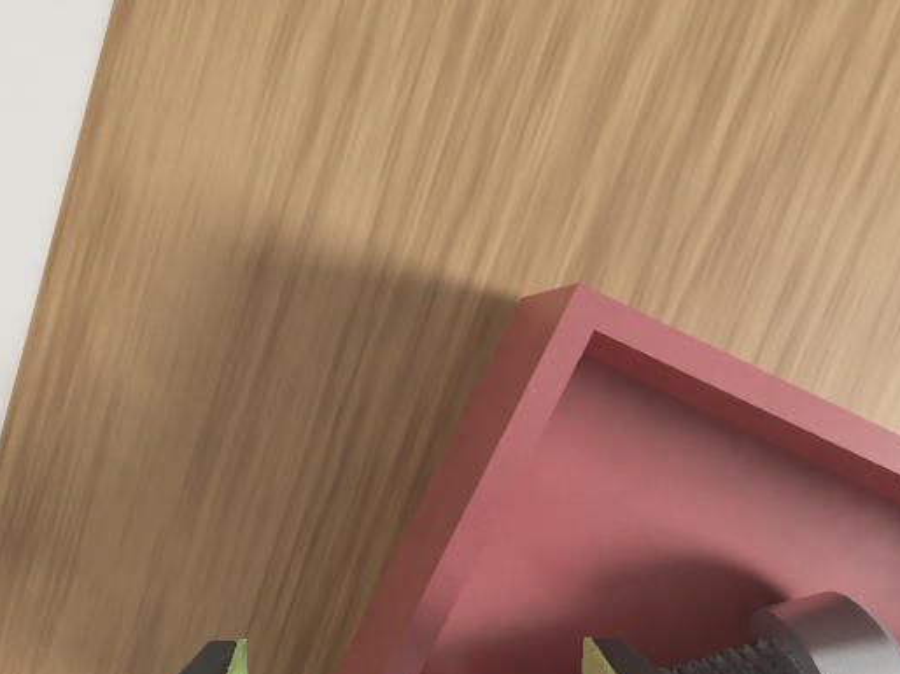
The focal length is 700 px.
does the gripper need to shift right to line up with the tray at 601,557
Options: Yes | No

Yes

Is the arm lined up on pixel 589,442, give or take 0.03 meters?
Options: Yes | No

No

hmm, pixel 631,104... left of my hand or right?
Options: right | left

right

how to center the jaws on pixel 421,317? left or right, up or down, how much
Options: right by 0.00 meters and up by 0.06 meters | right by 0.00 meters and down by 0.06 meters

right by 0.00 meters and up by 0.06 meters

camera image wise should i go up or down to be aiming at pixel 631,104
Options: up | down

up

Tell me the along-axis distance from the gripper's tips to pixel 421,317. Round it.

0.03 meters.

